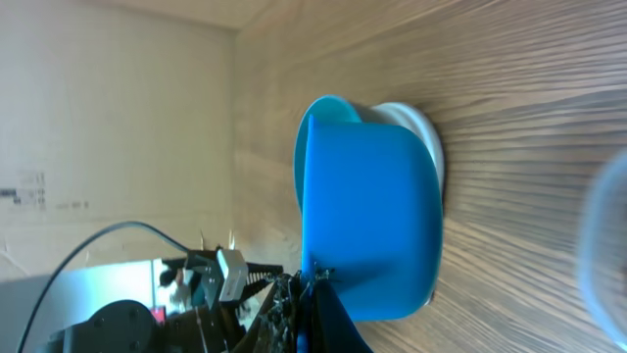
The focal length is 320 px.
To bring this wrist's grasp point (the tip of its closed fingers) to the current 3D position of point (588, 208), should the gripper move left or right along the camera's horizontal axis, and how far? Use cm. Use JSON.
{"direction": "right", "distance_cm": 19.8}

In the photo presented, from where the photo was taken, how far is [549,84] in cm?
24.5

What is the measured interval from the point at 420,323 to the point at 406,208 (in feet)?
1.056

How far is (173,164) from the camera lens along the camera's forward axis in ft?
3.433

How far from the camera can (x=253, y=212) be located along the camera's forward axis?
916 mm

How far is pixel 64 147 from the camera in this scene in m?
0.905

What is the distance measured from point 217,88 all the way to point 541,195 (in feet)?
3.284

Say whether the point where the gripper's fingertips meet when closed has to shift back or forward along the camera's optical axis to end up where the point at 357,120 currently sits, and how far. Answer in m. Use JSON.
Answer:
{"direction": "forward", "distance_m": 0.197}

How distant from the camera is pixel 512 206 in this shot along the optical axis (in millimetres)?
272

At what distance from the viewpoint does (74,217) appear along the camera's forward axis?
37.39 inches

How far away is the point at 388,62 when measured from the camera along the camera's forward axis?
405 millimetres

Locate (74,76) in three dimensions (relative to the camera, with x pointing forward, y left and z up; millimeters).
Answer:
(882, 661, 275)

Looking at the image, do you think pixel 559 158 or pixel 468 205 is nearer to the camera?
pixel 559 158

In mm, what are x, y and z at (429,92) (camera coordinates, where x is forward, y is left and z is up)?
(349, -130, 91)

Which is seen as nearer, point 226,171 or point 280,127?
point 280,127

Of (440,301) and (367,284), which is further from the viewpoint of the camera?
(440,301)

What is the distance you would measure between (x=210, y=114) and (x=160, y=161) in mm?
223

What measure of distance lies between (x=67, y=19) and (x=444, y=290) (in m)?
1.091

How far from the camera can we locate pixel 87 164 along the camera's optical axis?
3.078 ft

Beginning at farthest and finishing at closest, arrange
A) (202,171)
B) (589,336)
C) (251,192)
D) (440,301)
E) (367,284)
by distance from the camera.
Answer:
(202,171), (251,192), (440,301), (589,336), (367,284)

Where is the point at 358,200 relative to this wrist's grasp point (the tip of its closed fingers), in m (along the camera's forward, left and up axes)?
(0.010, -0.016, 0.027)

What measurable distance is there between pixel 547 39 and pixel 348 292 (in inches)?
10.50

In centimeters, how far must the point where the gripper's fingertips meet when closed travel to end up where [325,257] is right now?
1.2

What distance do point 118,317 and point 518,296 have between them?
0.348 m

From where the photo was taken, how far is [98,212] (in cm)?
97.3

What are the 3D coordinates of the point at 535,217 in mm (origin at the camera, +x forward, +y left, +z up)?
(257, -183, -34)

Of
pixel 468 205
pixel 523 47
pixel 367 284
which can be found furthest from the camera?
pixel 468 205
